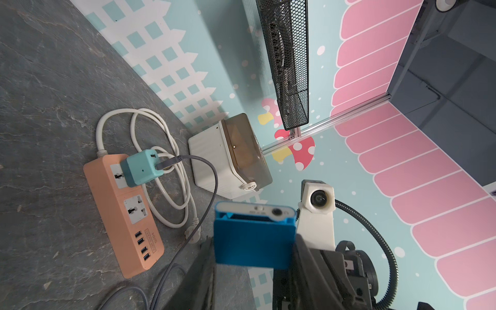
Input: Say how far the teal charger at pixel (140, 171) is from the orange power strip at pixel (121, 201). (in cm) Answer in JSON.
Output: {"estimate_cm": 4.3}
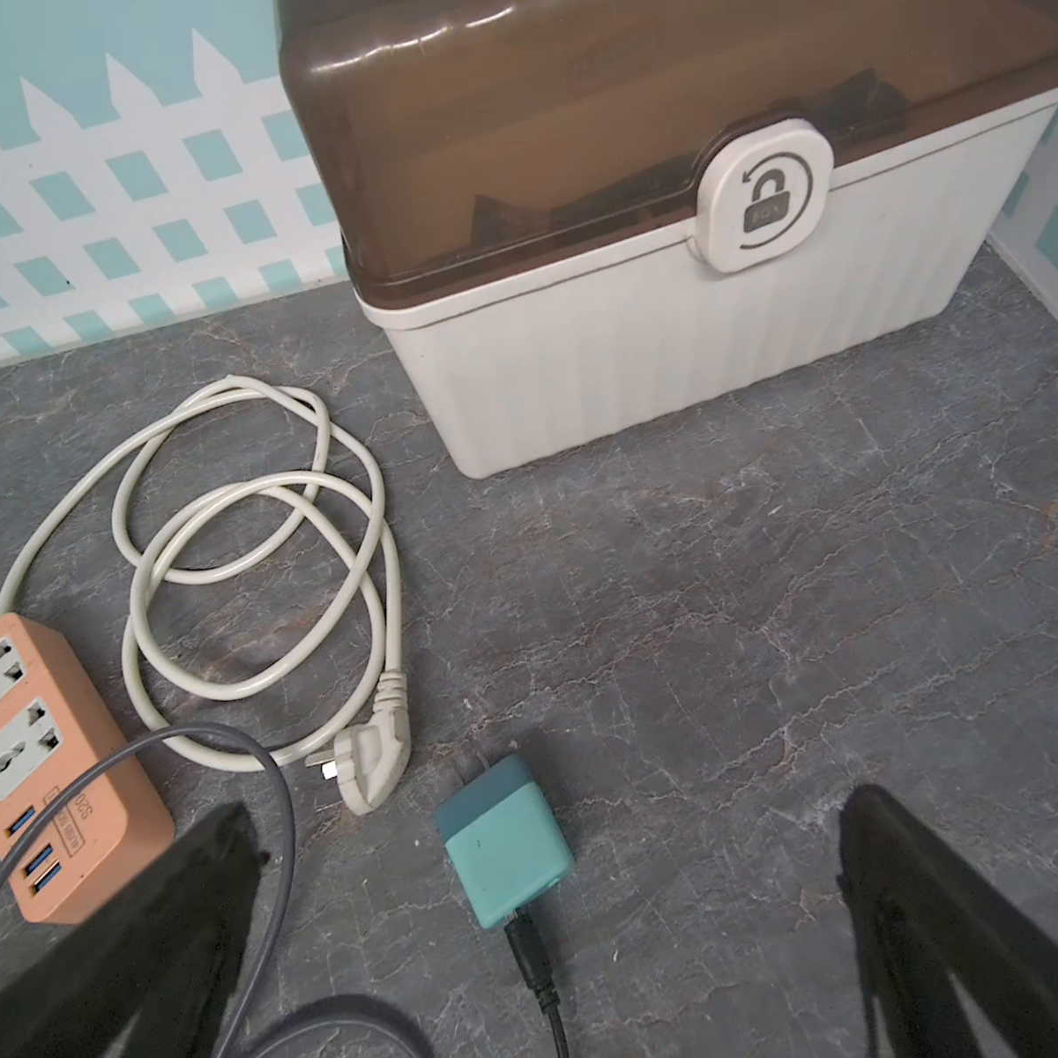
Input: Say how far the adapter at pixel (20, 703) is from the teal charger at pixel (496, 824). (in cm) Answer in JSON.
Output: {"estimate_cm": 25.3}
